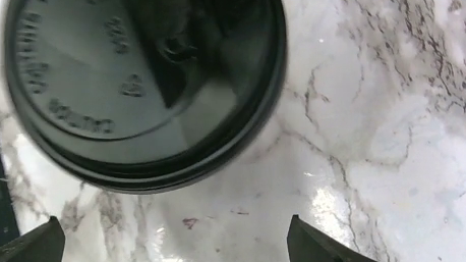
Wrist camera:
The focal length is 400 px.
- Is the fingertip distance to the black lid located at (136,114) shorter than 4.1 centimeters?
- No
